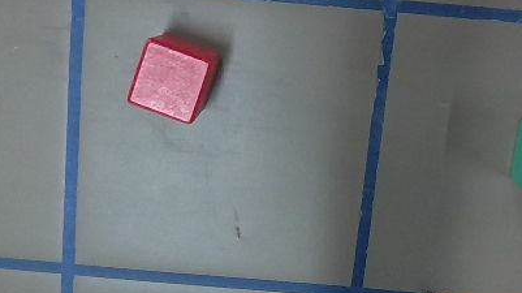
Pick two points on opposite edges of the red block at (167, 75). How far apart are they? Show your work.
Real size ≈ 5.2 cm
Endpoints: (138, 65), (209, 90)
Size in the image = sqrt((209 - 138)^2 + (90 - 65)^2) = 75 px
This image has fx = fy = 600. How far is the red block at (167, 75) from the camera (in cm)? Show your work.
Depth = focal length * real size / size in the image = 600 * 5.2 / 75 = 41.6 cm
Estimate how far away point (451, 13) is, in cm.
46.4
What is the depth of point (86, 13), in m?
0.463
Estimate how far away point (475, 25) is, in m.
0.466
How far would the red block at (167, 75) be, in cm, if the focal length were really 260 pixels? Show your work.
Depth = focal length * real size / size in the image = 260 * 5.2 / 75 = 18.0 cm
